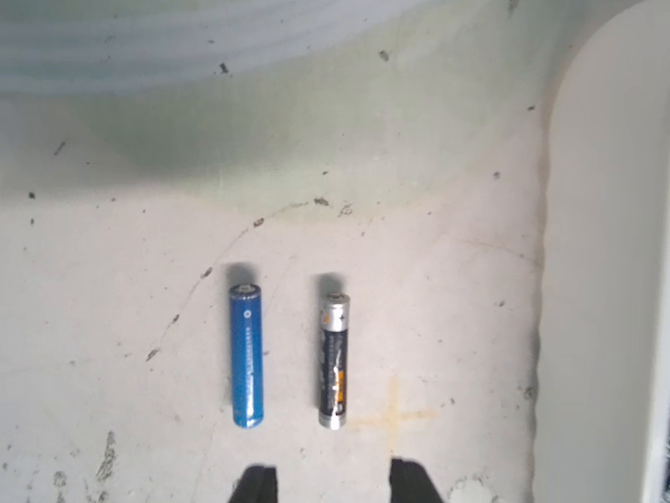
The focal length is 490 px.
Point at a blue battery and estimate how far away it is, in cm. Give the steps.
Pixel: (247, 357)
Edge pixels: (245, 282), (249, 428)
Apparent span = sqrt((249 - 245)**2 + (428 - 282)**2) = 146 px
True span ~ 4.6 cm
Distance = focal length * true span / apparent span = 490 * 4.6 / 146 = 15.4 cm
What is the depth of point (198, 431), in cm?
16.7
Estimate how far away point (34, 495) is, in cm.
16.0
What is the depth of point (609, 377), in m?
0.133
